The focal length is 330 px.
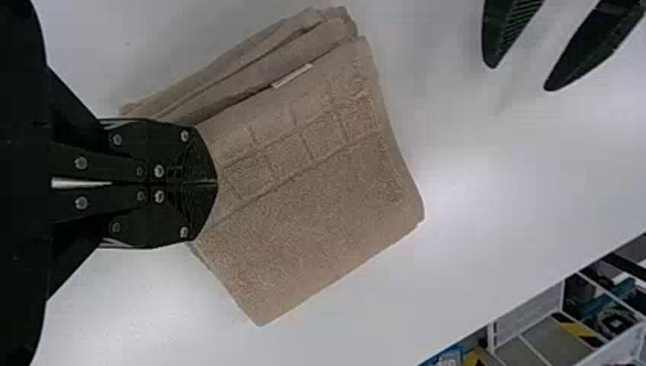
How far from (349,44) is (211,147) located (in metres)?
0.112

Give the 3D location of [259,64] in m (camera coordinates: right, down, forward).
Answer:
(-0.044, -0.075, 0.211)

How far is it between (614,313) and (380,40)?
261.2 centimetres

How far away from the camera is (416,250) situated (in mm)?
362

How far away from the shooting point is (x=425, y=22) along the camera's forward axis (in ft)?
0.888

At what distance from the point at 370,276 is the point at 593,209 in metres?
0.346

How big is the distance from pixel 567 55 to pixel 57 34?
0.380 meters

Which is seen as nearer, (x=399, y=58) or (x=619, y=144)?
(x=399, y=58)

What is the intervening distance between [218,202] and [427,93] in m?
0.201

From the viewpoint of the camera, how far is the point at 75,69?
0.659 ft

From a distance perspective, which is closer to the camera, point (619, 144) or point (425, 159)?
point (425, 159)

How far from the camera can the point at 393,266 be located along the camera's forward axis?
358mm

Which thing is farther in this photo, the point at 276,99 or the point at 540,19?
the point at 540,19

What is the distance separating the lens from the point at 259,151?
0.728ft

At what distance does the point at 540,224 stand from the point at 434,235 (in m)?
0.168

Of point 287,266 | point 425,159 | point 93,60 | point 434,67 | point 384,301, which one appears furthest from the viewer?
point 384,301

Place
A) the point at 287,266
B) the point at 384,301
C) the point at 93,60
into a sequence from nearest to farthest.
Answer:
1. the point at 93,60
2. the point at 287,266
3. the point at 384,301

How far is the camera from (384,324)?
15.22 inches

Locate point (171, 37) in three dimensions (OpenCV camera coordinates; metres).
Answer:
(-0.101, -0.093, 0.212)

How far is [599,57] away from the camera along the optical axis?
0.273 metres

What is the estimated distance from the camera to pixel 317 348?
0.363 m

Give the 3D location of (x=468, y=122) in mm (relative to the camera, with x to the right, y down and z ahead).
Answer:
(138, -58, 324)

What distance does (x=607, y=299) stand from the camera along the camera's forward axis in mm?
2074
